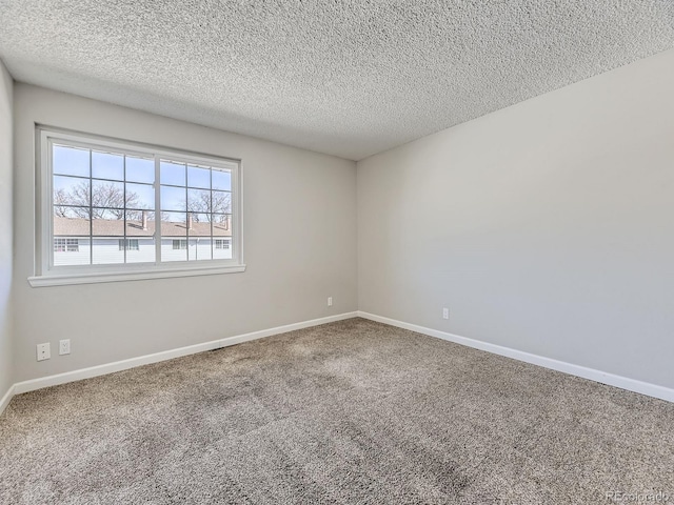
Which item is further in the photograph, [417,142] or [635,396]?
[417,142]

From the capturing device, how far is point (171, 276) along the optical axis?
3.03 m

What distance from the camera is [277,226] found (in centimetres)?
383

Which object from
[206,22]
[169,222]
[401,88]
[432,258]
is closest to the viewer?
[206,22]

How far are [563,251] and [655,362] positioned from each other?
96 cm

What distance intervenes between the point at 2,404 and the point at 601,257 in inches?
177

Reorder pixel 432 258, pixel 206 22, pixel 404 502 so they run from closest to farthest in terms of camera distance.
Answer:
pixel 404 502 < pixel 206 22 < pixel 432 258

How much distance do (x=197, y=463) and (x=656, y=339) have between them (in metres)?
3.11

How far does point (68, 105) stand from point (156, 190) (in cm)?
90

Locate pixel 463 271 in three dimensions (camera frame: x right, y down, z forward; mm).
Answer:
(1397, 215, 3348)

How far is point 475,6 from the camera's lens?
66.4 inches

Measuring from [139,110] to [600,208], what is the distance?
4.09 metres

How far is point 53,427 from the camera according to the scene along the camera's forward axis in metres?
1.89

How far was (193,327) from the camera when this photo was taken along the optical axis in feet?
10.4

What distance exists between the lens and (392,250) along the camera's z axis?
4.14 metres

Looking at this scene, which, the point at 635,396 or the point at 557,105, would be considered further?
the point at 557,105

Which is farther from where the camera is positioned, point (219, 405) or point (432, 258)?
point (432, 258)

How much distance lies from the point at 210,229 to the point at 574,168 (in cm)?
352

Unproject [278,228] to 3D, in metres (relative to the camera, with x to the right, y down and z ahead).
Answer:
(-0.74, -0.30, 3.84)

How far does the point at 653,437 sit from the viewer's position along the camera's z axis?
1733mm

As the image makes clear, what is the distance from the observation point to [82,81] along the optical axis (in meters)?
2.36

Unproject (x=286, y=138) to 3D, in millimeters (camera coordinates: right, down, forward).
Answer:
(-603, -1377, 3664)

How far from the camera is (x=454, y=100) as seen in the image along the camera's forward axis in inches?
109
